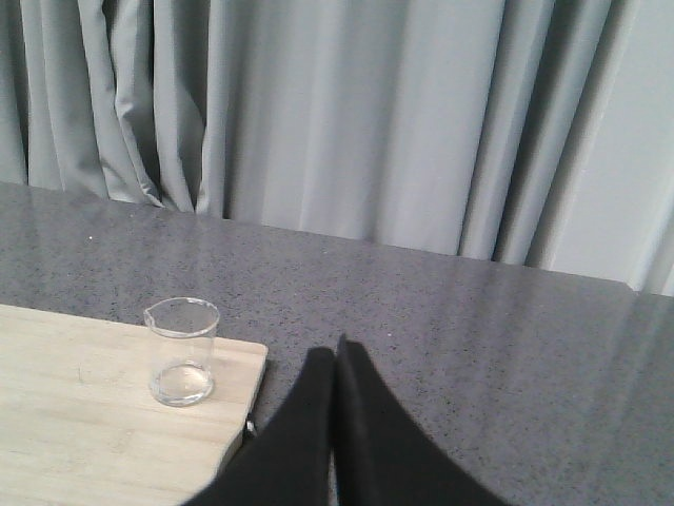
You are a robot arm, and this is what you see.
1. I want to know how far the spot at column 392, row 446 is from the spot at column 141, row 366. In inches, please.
Roughly 14.4 in in a straight line.
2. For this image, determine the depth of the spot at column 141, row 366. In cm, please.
That's 39.8 cm.
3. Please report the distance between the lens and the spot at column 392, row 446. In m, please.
Roughly 0.076 m.
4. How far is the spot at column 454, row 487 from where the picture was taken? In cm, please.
Somewhere near 6.5 cm.
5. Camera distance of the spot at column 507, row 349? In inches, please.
The spot at column 507, row 349 sits about 20.8 in away.
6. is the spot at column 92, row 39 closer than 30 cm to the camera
No
